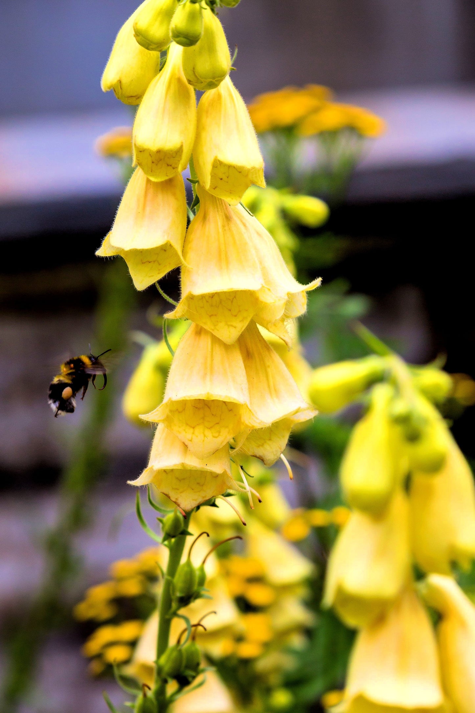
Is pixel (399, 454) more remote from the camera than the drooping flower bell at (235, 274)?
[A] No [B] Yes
B
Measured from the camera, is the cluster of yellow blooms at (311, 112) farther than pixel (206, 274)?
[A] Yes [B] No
A
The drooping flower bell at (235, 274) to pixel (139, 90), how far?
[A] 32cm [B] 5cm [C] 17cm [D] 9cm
B
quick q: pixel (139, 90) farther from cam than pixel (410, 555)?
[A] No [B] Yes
A
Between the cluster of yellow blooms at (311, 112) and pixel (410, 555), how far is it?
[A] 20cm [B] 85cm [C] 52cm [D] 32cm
A
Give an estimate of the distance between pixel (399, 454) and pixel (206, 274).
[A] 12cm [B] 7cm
A
